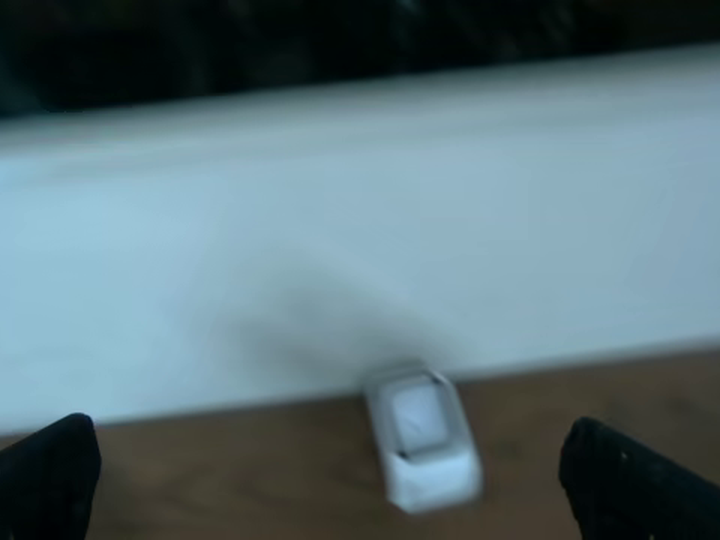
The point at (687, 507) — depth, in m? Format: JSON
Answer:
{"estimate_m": 0.066}
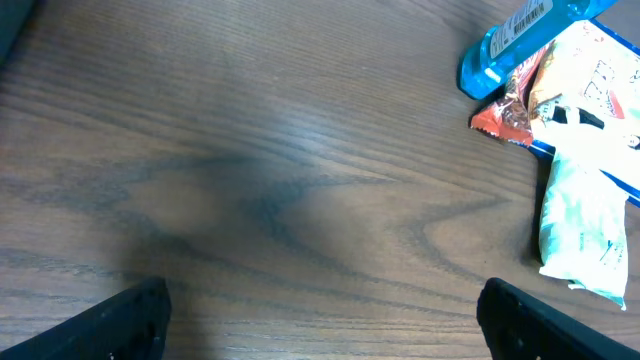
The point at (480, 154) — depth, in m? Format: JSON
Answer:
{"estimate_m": 0.287}
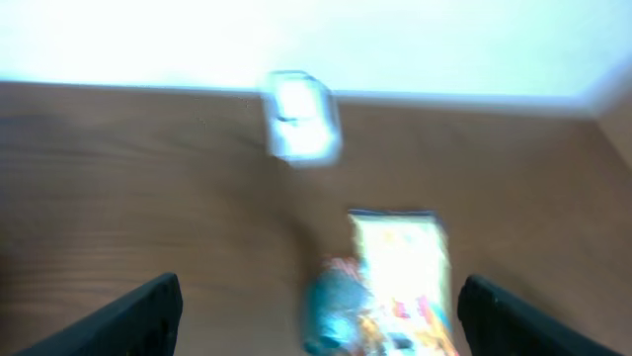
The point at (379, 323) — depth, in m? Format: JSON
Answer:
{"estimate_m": 0.399}
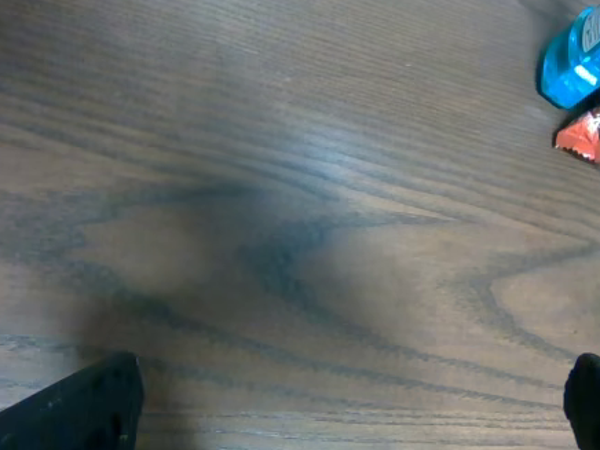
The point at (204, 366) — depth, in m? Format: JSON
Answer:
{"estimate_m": 0.189}
